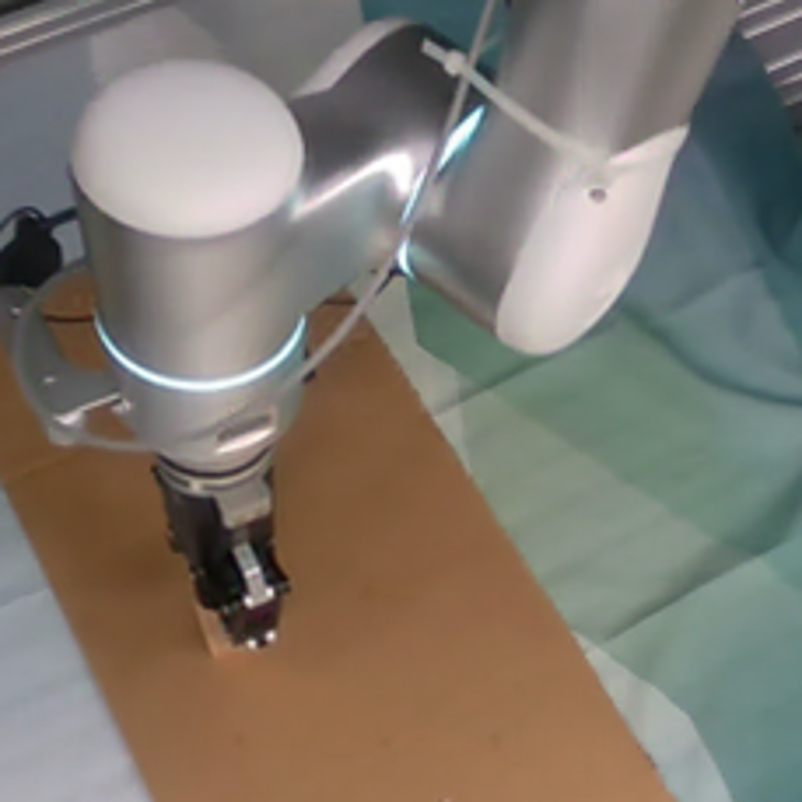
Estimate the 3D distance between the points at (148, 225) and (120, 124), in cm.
4.3
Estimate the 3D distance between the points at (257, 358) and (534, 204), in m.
0.152
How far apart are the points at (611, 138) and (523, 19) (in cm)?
6.1
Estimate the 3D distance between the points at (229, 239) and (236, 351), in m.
0.080
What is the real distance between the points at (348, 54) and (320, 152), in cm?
6.9
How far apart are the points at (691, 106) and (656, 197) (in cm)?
4.7
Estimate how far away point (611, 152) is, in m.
0.684
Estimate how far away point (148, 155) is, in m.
0.633
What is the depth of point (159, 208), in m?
0.648
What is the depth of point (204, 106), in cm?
64.0
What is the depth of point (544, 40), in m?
0.668
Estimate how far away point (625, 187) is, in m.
0.697
